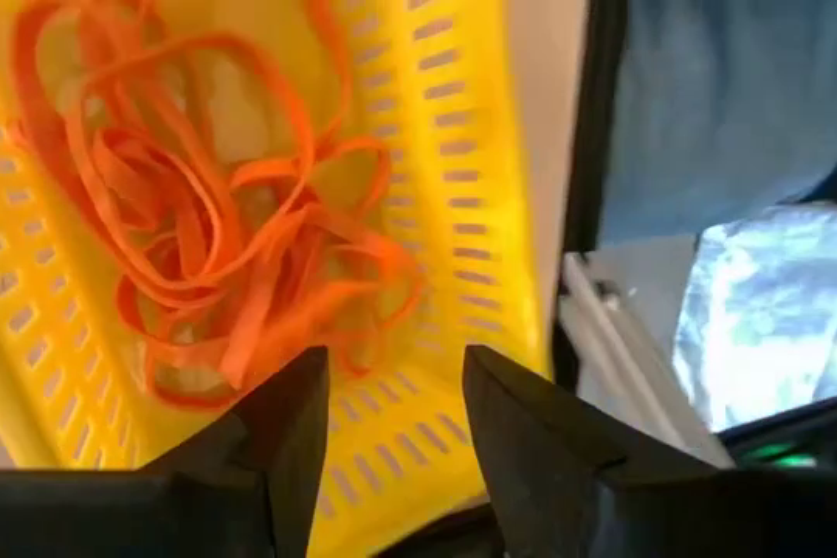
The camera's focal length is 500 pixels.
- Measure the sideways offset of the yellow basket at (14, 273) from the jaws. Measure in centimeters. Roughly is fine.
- I'd say 7 cm left.
